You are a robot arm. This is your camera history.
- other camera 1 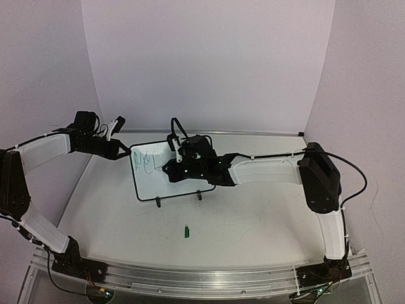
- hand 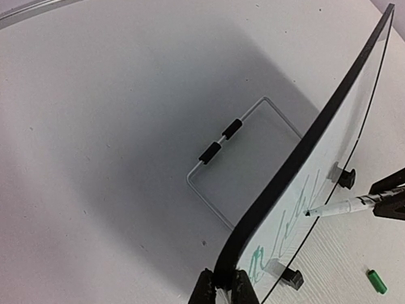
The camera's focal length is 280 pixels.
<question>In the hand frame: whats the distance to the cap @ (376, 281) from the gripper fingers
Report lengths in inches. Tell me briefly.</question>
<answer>Around 13.1 inches to the cap @ (376, 281).</answer>
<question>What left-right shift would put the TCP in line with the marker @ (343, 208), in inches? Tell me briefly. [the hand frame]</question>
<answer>3.2 inches right, more or less.</answer>
